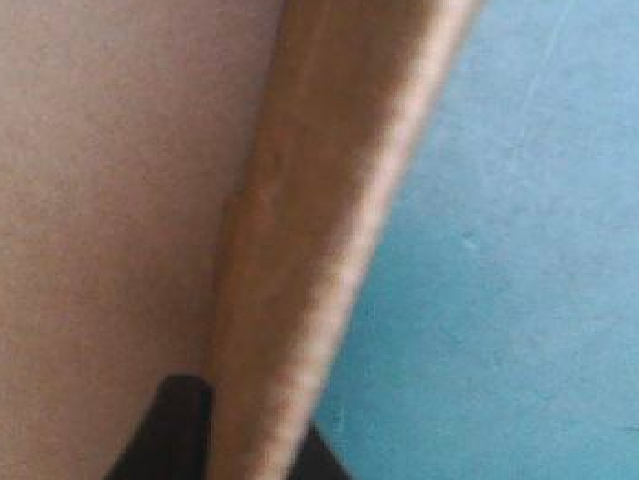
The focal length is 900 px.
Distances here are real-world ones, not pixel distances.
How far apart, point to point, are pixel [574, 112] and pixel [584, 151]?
about 7 millimeters
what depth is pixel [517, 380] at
about 177 millimeters
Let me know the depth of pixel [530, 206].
about 171 millimeters
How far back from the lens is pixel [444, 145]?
about 168 millimeters
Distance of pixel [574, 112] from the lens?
about 168 millimeters
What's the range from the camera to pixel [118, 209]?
about 163 millimeters
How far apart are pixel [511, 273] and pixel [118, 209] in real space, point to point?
about 73 millimeters
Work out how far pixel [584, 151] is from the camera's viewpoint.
about 169 millimeters
